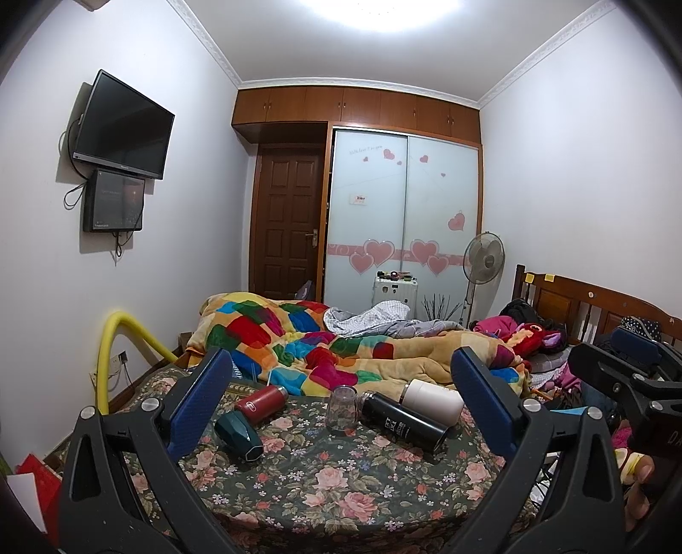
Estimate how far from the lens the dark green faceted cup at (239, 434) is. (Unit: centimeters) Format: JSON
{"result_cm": 38.0}

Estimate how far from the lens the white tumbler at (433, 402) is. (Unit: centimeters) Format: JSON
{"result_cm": 49.1}

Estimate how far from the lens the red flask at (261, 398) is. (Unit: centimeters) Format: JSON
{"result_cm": 50.1}

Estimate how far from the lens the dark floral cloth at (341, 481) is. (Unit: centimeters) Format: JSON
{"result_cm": 35.0}

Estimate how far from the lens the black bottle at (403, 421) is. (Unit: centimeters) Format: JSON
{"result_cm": 45.3}

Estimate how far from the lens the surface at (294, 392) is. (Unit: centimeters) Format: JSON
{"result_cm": 75.6}

